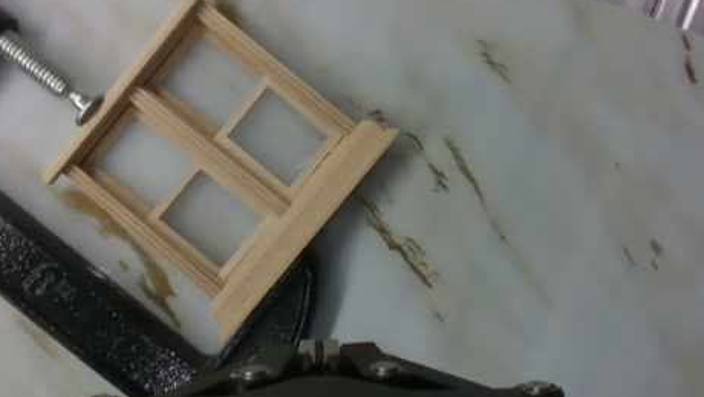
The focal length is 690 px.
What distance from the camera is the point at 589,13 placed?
0.415 metres

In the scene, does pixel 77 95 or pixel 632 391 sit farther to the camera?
pixel 632 391

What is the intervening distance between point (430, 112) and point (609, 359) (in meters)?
0.185

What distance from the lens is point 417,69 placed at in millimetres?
418

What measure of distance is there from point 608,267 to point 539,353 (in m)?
0.067

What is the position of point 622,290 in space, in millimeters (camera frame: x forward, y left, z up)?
(429, -164, -55)

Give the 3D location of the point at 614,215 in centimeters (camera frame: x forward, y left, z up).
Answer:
(42.5, -15.9, -1.0)

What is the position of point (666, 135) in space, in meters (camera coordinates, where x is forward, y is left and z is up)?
(0.421, -0.189, 0.038)

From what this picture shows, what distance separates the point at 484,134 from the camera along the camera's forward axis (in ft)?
1.383

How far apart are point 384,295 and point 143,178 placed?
0.165m

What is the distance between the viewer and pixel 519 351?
0.433m

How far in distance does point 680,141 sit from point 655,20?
74 mm

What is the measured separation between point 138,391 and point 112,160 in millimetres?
140

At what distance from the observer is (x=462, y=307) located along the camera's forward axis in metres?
0.431

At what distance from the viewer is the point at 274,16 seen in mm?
414

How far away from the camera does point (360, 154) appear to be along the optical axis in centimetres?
40.2

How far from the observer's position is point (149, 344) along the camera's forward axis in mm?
416

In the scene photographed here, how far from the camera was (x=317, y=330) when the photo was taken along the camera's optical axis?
17.01 inches

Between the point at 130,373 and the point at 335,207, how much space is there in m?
0.159

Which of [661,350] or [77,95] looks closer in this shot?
[77,95]
